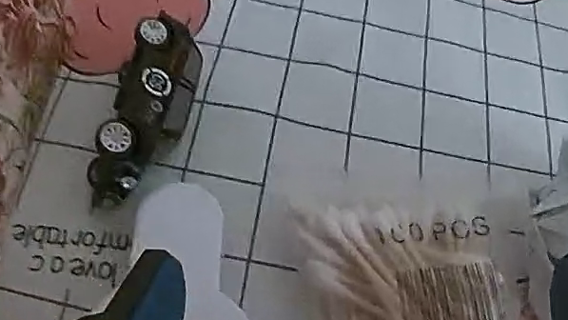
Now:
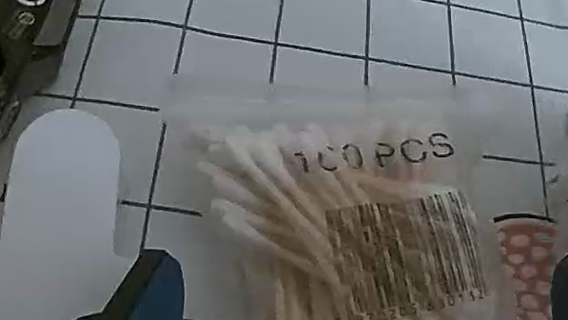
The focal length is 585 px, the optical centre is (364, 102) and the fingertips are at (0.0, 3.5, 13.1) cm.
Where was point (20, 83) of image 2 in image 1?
[150, 158]
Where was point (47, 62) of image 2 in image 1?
[170, 141]
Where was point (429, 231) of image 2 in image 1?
[470, 289]
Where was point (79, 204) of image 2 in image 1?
[190, 255]
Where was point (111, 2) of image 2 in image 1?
[214, 89]
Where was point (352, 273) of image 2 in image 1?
[413, 318]
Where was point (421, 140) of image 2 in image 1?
[466, 221]
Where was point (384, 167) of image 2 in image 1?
[438, 240]
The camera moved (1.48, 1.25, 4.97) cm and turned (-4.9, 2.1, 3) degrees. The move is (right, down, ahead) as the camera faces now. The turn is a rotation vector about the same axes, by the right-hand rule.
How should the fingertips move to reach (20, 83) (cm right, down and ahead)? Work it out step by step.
Same point in image 1: (150, 158)
Lens distortion: too large to triangulate
Depth by eye ≈ 14.6 cm
Right of the camera ≈ -9.8 cm
Down from the camera ≈ -0.6 cm
Offset = (right, down, depth) - fingertips = (-9.8, -0.6, 14.6) - (0.0, 3.5, 13.1) = (-9.8, -4.1, 1.5) cm
Would closing now pinch that exact spot? no
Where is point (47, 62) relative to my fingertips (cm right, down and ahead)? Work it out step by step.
Same point in image 1: (170, 141)
Lens distortion: too large to triangulate
Depth by eye ≈ 15.4 cm
Right of the camera ≈ -9.3 cm
Down from the camera ≈ -1.2 cm
Offset = (right, down, depth) - fingertips = (-9.3, -1.2, 15.4) - (0.0, 3.5, 13.1) = (-9.3, -4.7, 2.3) cm
Would closing now pinch that exact spot? no
